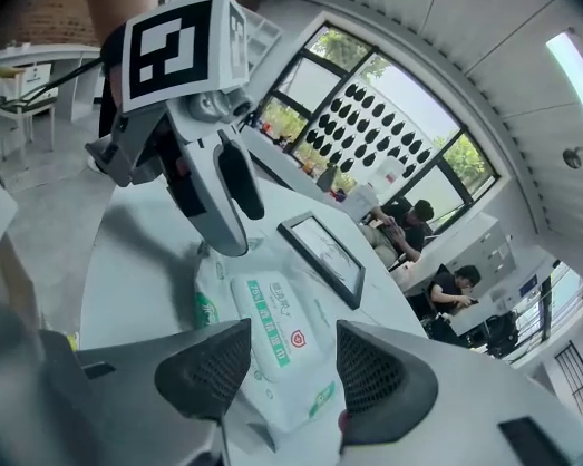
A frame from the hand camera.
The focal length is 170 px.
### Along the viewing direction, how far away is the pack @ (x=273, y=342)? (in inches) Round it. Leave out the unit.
5

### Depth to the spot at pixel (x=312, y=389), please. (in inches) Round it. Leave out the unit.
4

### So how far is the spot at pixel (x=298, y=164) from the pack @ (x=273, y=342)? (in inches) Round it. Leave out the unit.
105

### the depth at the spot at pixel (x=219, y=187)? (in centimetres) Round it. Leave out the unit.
11

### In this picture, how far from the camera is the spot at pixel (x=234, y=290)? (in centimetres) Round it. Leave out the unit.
14

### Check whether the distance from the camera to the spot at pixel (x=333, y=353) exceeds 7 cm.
yes

